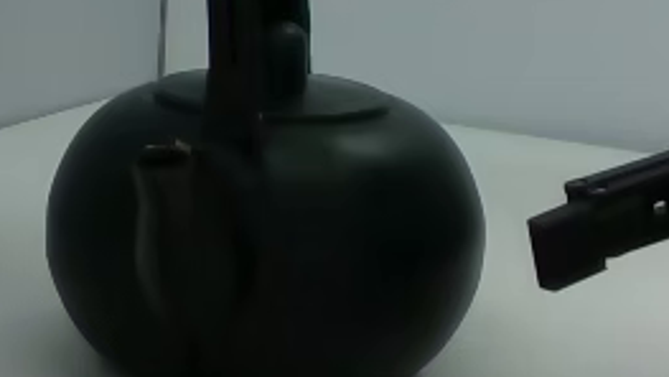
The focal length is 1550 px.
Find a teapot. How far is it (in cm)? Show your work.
Position in the image: (265, 225)
Opposite edges: (138, 90), (476, 278)
Size in the image = sqrt((476 - 138)**2 + (278 - 90)**2) = 387 px
Real size ~ 11.2 cm
Depth = focal length * real size / size in the image = 1550 * 11.2 / 387 = 44.9 cm
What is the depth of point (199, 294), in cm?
40.1
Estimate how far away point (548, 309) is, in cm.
55.0
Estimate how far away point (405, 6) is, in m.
0.855
